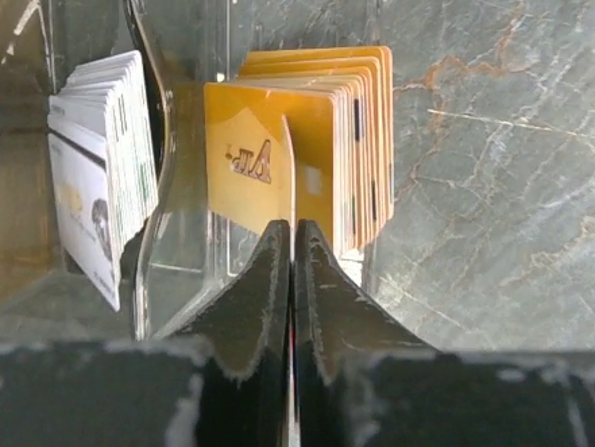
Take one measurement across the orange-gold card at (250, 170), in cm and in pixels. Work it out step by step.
Physical size ≈ 4.9 cm
Opposite edges: (248, 102), (252, 231)
Size in pixels = √((252 - 248)² + (231 - 102)²) = 129 px
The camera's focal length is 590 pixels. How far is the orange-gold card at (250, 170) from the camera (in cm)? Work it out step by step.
Distance from the camera = focal length · physical size / size in pixels = 590 · 4.9 / 129 = 22.4 cm
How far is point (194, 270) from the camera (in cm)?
25.0
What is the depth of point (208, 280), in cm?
26.4
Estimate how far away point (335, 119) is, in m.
0.174
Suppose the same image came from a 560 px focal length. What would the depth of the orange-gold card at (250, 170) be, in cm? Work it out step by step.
Distance from the camera = focal length · physical size / size in pixels = 560 · 4.9 / 129 = 21.3 cm
